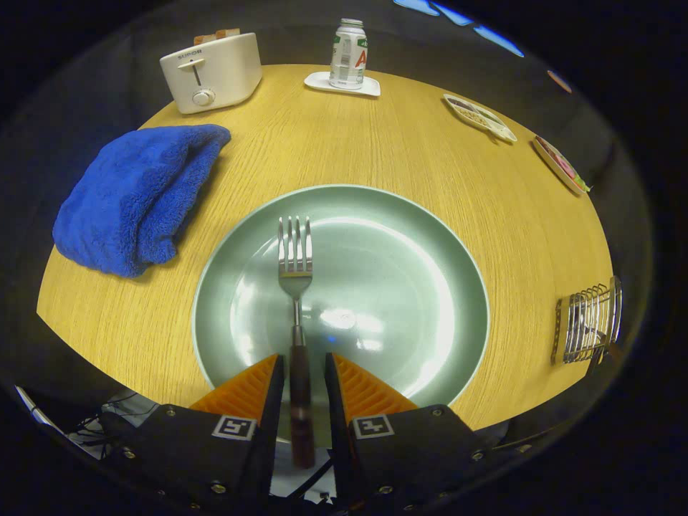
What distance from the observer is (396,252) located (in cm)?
17.3

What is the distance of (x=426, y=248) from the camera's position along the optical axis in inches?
6.88

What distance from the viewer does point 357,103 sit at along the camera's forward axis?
285 millimetres

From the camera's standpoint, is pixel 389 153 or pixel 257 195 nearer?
pixel 257 195

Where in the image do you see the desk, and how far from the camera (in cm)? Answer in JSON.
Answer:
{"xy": [345, 143], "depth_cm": 23.2}

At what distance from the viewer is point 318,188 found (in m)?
0.159

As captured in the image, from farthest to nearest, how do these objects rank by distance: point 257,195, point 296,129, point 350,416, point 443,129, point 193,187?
point 443,129, point 296,129, point 257,195, point 193,187, point 350,416

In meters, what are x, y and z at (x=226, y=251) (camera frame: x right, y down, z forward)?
(-0.076, -0.005, 0.137)

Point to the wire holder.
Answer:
(589, 322)

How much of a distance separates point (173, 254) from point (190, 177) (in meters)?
0.071

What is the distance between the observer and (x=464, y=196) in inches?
8.95

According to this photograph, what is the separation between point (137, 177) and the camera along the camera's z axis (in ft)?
0.336

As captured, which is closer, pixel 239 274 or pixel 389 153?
pixel 239 274

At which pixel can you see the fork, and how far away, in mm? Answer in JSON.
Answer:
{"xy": [296, 287], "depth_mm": 150}

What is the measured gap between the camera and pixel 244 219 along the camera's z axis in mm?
143

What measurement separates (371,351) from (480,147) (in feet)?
1.255

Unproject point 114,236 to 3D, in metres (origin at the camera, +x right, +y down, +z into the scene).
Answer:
(-0.153, -0.019, 0.096)

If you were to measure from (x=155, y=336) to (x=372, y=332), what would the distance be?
0.552 feet

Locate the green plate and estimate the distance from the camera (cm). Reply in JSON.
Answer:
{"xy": [417, 236], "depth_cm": 17.6}

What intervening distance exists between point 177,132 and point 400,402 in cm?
25.4

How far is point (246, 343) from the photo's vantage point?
133mm
